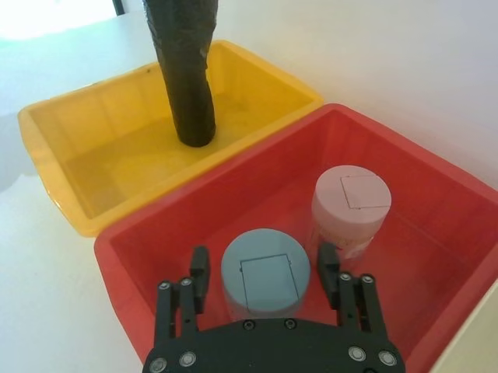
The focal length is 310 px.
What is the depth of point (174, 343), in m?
0.106
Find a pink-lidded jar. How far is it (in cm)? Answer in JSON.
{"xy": [352, 198], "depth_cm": 19.2}
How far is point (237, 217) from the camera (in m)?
0.274
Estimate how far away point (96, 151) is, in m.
0.344
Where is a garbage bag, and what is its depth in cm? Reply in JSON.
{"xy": [182, 25], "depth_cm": 23.0}
